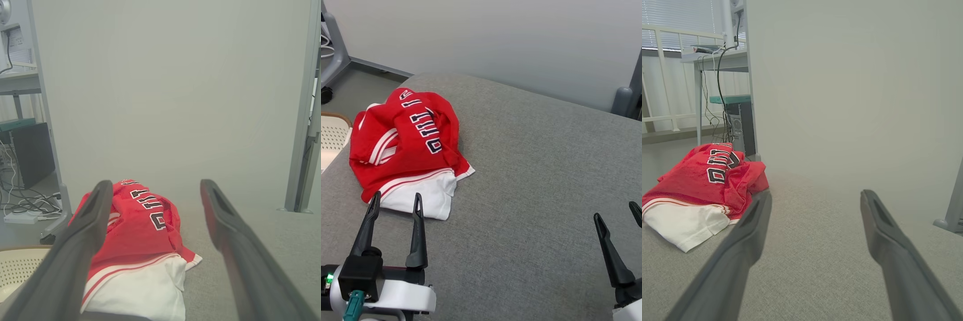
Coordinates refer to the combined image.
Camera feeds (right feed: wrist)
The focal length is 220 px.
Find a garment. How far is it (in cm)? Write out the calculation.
Position in the image: (701, 191)
Edges: (663, 238), (741, 151)
Span in the image = √((741 - 663)² + (238 - 151)²) = 117 px
True span ≈ 19.9 cm
Distance from the camera = focal length × true span / span in the image = 220 × 19.9 / 117 = 37.4 cm
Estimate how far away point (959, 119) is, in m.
0.542
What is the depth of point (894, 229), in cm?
8.0
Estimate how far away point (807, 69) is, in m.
0.824
